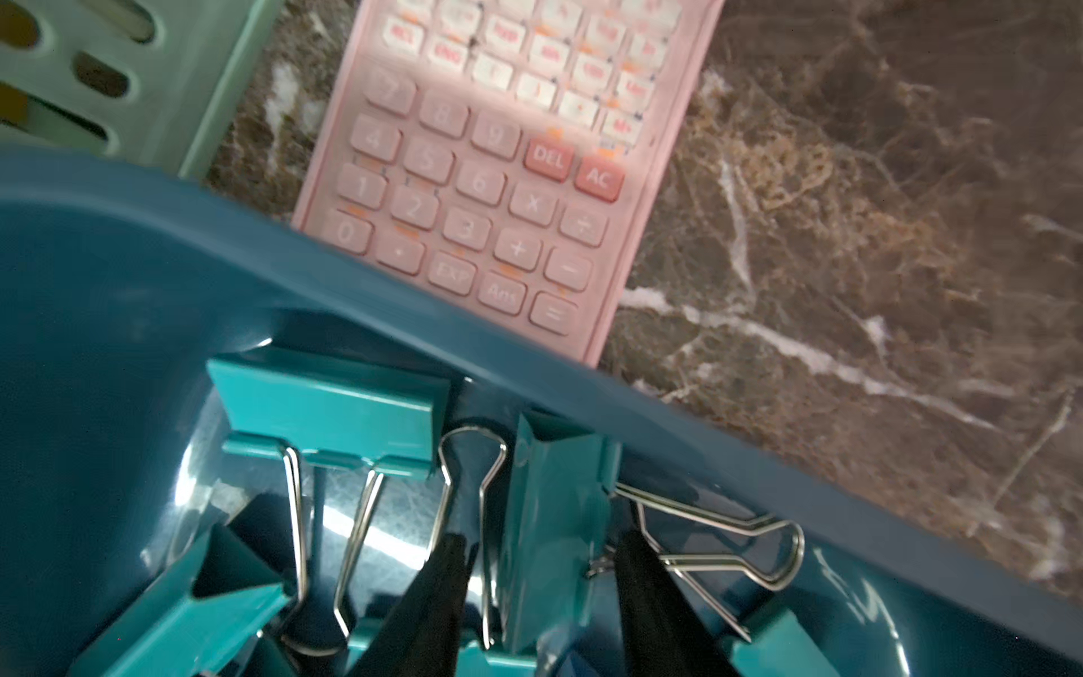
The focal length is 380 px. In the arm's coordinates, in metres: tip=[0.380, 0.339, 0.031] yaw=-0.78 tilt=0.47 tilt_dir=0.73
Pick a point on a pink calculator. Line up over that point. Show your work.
Pink calculator: pixel (497, 176)
Where the gripper would land: (539, 556)
Gap right in the image ≈ -0.011 m
Gap up in the image ≈ 0.086 m
Image right, in the arm's axes = (cos(yaw), sin(yaw)) = (cos(-0.78), sin(-0.78)) = (0.711, -0.703)
Image up, in the arm's axes = (-sin(yaw), cos(yaw)) = (0.703, 0.711)
Move = gap right × image right + gap up × image up = -0.011 × (0.711, -0.703) + 0.086 × (0.703, 0.711) = (0.053, 0.069) m
Goal = tip + move = (0.380, 0.339) + (0.053, 0.069) = (0.433, 0.408) m
Distance to move = √(0.053² + 0.069²) = 0.087 m
Lined up already (within 0.02 m)? 0.087 ≥ 0.02, so no
